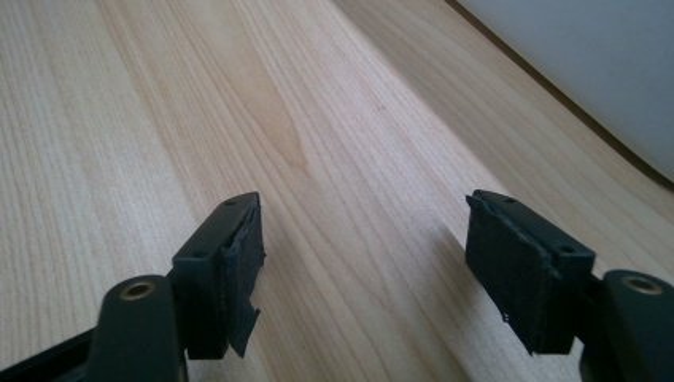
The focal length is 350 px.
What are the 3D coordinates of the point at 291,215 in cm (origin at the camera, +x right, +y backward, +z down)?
(-1.4, -11.1, 0.8)

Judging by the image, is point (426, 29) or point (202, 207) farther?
point (426, 29)

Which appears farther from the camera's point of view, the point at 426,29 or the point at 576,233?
the point at 426,29

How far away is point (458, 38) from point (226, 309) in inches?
5.54

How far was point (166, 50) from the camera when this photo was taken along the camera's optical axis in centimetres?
14.3

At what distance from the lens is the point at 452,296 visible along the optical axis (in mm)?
101

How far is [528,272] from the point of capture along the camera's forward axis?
0.221 feet

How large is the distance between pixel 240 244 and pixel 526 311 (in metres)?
0.058

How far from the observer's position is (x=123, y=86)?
134 millimetres

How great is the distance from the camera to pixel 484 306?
0.326 ft

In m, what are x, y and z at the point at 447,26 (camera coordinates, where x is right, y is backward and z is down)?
(0.049, -0.150, -0.072)

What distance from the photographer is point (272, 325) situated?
9.6 cm

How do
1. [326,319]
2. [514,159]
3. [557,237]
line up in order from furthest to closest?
[514,159]
[326,319]
[557,237]

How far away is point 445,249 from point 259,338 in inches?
2.38

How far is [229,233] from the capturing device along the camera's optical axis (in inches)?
2.71

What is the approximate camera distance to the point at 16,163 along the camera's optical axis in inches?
4.69

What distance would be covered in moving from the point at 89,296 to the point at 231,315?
63mm

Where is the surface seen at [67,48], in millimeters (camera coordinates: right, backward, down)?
(-112, -143, -59)

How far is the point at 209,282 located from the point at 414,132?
0.090 meters

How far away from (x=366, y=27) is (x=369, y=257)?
101mm

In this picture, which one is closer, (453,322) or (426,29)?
(453,322)

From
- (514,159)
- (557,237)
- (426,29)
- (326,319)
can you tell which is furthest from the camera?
(426,29)

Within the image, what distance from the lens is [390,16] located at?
15.3cm
